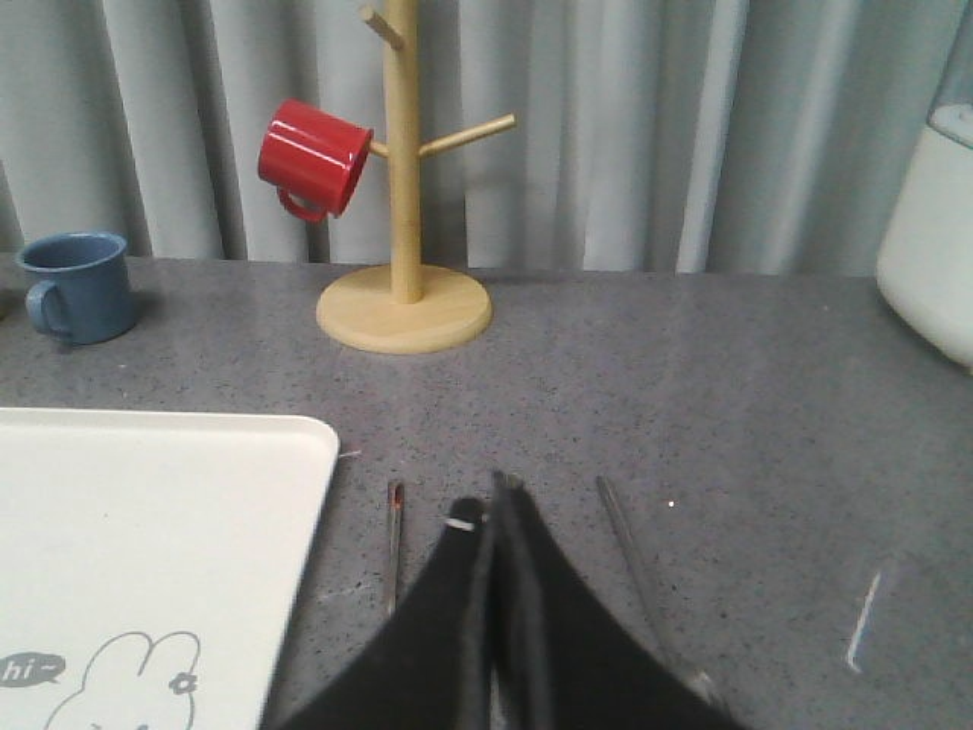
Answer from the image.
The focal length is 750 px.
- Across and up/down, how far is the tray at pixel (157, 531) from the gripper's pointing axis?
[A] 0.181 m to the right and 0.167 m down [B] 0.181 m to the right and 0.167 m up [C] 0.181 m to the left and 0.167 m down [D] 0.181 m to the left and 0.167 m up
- C
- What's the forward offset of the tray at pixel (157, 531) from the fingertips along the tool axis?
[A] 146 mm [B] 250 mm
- B
